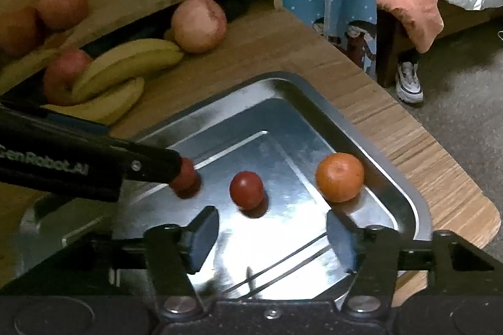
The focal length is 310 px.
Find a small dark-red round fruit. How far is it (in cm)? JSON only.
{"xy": [247, 189], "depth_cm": 20.3}
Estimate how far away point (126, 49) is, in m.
0.271
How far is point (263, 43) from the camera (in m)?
0.340
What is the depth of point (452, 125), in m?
1.122
